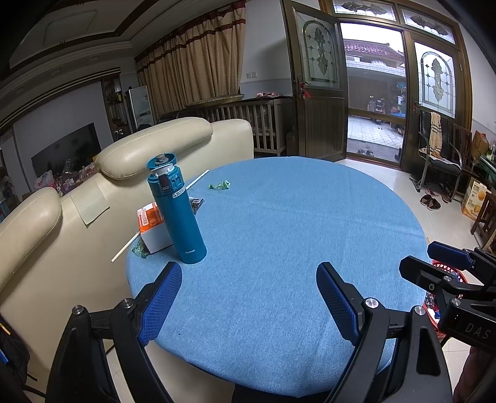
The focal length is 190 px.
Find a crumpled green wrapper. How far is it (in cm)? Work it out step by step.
Pixel: (219, 185)
Endpoints: (208, 186), (230, 184)
Size in the image = sqrt((230 - 208)**2 + (186 - 184)**2) = 22 px
Real size ~ 8.3 cm
Distance = focal length * real size / size in the image = 190 * 8.3 / 22 = 71.7 cm
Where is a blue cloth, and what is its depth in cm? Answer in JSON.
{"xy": [279, 232], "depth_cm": 45.9}
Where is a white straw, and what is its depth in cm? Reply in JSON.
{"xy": [197, 179], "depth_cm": 77.6}
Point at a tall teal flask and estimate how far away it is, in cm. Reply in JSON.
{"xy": [177, 214], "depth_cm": 33.3}
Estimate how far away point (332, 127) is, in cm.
206.9
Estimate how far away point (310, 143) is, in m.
2.030
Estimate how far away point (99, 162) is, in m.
0.497
